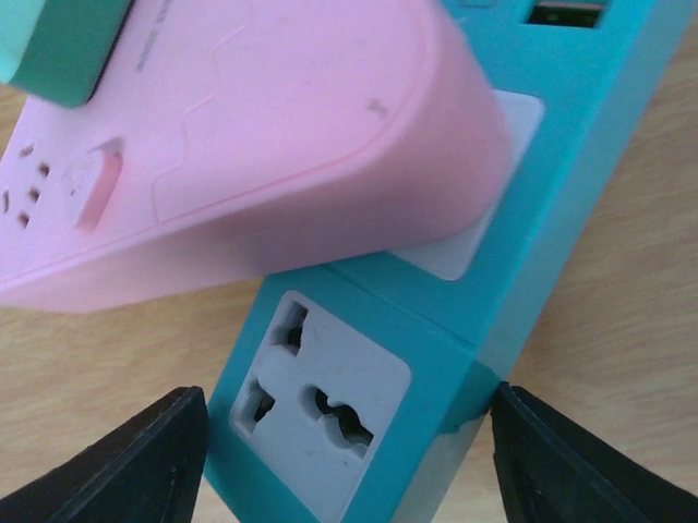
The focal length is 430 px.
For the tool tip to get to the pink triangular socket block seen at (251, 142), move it 1.3 cm left, 6.1 cm up and 1.2 cm back.
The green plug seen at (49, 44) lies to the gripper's left.
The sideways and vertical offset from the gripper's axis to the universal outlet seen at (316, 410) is 0.6 cm left and 0.8 cm up.
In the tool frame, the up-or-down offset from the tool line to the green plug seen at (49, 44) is 7.3 cm up.
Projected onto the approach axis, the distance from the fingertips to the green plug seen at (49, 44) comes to 1.1 cm.
